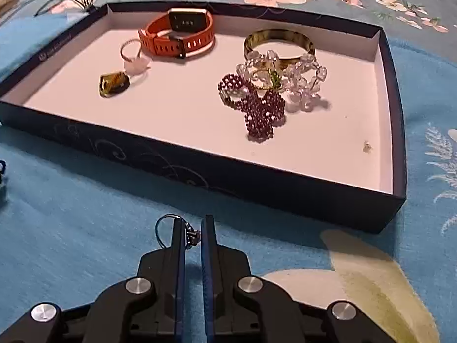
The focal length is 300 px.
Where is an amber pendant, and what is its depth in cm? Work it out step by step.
Location: (110, 84)
Opposite edges: (99, 87), (130, 81)
Apparent span = sqrt((130 - 99)^2 + (87 - 81)^2) = 32 px
Actual span: about 2.6 cm
Distance from the camera = focal length * actual span / apparent span = 300 * 2.6 / 32 = 24.4 cm
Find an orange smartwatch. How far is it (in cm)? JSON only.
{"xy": [160, 42], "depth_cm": 25.0}
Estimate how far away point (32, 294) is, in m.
0.13
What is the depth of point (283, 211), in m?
0.15
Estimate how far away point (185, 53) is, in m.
0.25
